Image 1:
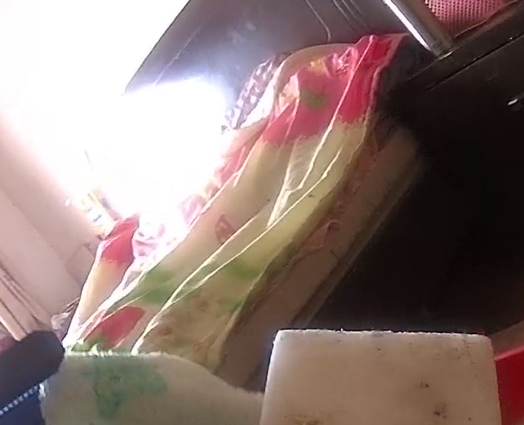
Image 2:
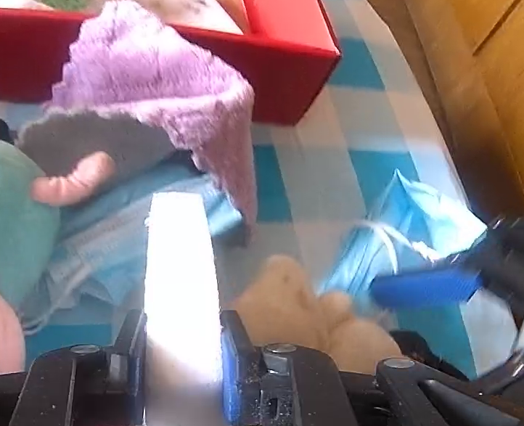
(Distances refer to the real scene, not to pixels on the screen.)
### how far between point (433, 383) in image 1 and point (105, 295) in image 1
1.63 meters

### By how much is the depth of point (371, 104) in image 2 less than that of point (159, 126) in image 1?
1.71 meters

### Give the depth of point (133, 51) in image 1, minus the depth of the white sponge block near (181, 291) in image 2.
1.93 meters

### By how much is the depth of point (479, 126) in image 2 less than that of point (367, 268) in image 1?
0.21 meters

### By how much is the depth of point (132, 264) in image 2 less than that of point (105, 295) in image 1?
1.43 meters

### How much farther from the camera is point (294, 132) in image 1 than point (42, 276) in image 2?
1.01 meters

